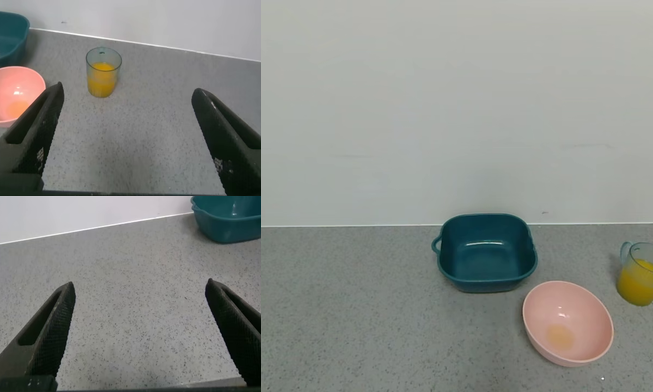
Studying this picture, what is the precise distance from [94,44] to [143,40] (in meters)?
0.179

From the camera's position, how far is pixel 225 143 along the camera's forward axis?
0.091 metres

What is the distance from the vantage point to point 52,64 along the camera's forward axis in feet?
1.669

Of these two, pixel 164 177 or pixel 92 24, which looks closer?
pixel 164 177

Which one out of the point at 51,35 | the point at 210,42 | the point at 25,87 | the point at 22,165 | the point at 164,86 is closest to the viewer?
the point at 22,165

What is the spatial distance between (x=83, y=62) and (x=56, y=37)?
6.13 inches

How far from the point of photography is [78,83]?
19.14 inches

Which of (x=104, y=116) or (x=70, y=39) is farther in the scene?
(x=70, y=39)

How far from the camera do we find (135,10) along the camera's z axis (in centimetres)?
56.3

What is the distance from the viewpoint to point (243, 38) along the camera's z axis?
65.4cm

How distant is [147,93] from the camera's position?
51.4 centimetres

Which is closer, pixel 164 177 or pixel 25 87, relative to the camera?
pixel 164 177

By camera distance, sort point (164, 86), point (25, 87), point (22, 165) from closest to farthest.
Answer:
point (22, 165)
point (25, 87)
point (164, 86)

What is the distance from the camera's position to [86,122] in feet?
1.371

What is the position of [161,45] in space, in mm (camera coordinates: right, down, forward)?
(113, -193, 666)

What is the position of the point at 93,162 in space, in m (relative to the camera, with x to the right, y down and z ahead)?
(-0.079, 0.136, 0.364)

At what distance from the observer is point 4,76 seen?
1.250 feet

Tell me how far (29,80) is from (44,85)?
0.207ft

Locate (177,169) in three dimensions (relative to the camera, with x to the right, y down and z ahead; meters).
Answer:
(0.103, 0.156, 0.397)

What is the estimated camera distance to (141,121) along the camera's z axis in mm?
451

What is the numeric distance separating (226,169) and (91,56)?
39.4 cm

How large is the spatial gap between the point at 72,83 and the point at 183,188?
0.369 metres

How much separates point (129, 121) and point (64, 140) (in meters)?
0.162
